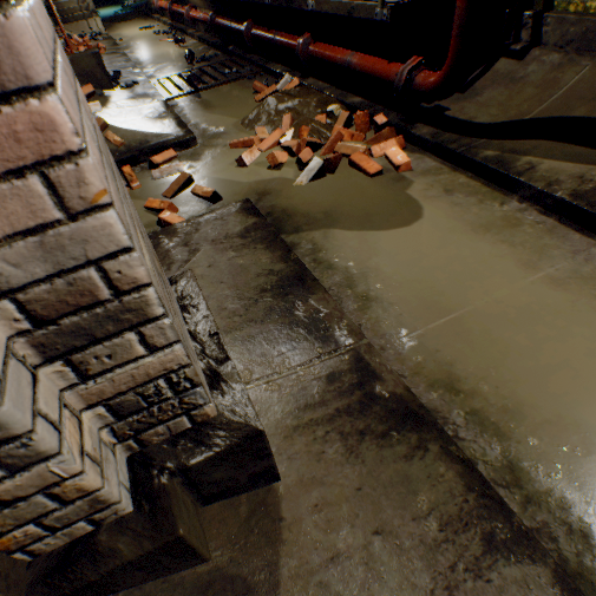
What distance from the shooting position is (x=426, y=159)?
334 cm

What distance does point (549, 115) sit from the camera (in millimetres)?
3173

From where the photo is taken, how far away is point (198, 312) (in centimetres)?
146

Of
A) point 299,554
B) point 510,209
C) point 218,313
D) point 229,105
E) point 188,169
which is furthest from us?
point 229,105

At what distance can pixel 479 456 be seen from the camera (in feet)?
5.14

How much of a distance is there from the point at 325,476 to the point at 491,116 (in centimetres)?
336

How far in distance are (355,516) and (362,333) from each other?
2.76ft

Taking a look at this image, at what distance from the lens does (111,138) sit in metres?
4.11

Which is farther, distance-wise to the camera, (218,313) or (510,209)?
(510,209)

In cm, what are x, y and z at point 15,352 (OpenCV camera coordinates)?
(-55, 11, 69)

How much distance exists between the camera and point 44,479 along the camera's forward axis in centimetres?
74

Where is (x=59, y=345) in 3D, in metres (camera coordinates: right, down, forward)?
(-0.49, 0.10, 0.74)

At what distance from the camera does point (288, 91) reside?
4.80m

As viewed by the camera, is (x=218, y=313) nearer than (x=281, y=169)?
Yes

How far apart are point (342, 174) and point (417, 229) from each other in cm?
100

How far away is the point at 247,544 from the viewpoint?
1175 millimetres

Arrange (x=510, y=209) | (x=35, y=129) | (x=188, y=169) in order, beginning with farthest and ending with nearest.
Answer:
(x=188, y=169) > (x=510, y=209) > (x=35, y=129)

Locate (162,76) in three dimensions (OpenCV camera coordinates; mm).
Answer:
(-2501, -4050, 6707)

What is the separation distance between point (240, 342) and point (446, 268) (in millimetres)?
1339

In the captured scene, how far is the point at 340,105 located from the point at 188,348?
409 cm

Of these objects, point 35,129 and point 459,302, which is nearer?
point 35,129

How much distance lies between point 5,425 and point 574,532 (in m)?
1.72

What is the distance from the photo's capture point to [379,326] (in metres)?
2.08
